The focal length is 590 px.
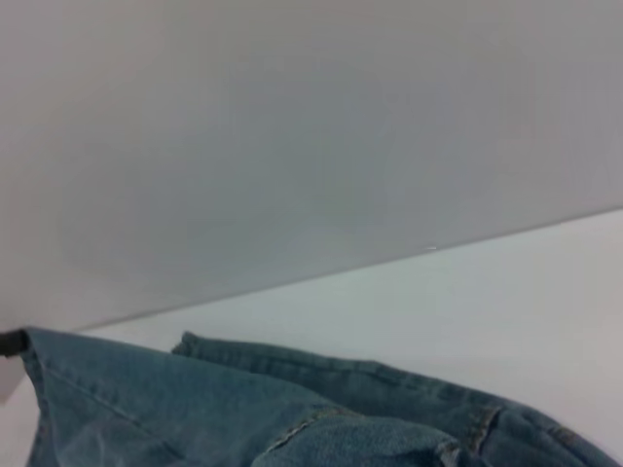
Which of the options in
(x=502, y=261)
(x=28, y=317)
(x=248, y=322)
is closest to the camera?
(x=502, y=261)

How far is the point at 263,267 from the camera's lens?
1.761 ft

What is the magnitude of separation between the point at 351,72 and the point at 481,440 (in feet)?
0.692

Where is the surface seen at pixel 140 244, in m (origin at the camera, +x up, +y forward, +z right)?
(-0.009, 0.573, -0.172)

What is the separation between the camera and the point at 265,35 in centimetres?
33.9

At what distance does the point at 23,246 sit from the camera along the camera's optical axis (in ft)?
2.132

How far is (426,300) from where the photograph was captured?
0.410 metres

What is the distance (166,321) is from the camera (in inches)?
26.19

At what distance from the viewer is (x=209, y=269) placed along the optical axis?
570 millimetres

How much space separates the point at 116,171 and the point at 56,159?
0.180ft

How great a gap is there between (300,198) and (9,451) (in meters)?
0.510

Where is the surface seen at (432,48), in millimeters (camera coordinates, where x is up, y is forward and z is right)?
(99, 313, 60)

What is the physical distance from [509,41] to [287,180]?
18.8cm

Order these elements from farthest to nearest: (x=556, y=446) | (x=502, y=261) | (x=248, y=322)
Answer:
(x=248, y=322)
(x=502, y=261)
(x=556, y=446)

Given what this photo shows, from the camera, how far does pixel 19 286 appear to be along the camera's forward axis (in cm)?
74.2

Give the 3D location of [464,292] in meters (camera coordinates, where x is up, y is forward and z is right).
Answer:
(-0.038, 0.391, 0.097)

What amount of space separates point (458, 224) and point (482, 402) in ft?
0.450

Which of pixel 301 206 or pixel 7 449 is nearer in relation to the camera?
pixel 301 206

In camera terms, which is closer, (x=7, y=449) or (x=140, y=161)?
(x=140, y=161)

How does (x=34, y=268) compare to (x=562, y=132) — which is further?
(x=34, y=268)

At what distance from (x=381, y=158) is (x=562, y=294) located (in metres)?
0.137

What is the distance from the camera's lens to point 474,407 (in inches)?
12.49

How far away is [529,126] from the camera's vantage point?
0.334 meters
